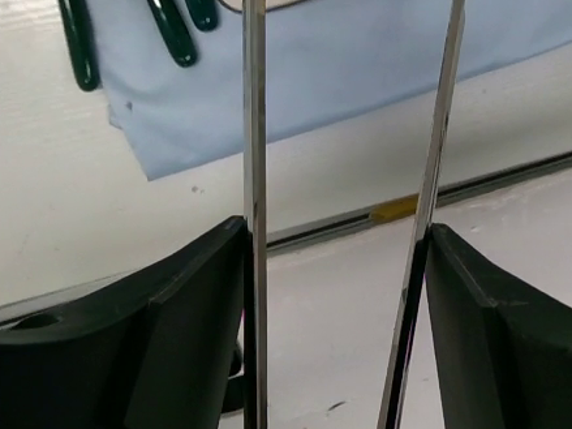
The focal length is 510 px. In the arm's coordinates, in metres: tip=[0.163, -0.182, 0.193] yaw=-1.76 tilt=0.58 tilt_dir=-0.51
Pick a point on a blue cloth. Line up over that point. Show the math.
Blue cloth: pixel (353, 50)
Where the gripper would land: (289, 101)
Offset right in the image ≈ 0.040 m
Offset up in the image ≈ 0.031 m
Image right, in the arm's axes = (cos(yaw), sin(yaw)) = (cos(-1.76), sin(-1.76)) = (-0.188, -0.982)
Image up, in the arm's axes = (-sin(yaw), cos(yaw)) = (0.982, -0.188)
Move = offset right × image right + offset up × image up = 0.040 × (-0.188, -0.982) + 0.031 × (0.982, -0.188) = (0.023, -0.045) m
Target = tip + move = (0.163, -0.182) + (0.023, -0.045) = (0.186, -0.227) m
Length of the move = √(0.023² + (-0.045)²) = 0.051 m
Lined up to begin with (within 0.02 m)? 0.051 ≥ 0.02, so no
